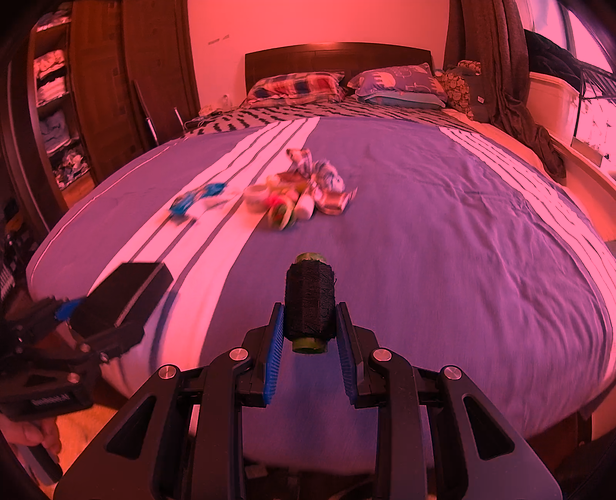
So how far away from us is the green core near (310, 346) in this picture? 4.1 inches
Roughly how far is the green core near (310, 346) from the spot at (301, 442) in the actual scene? 2.9 inches
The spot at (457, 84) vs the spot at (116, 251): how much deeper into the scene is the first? 29.4 inches
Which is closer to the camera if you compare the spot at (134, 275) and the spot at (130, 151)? the spot at (134, 275)
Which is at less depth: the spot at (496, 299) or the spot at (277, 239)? the spot at (496, 299)
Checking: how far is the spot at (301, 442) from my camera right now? 4.4 inches
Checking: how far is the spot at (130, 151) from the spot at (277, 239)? 67.0 inches
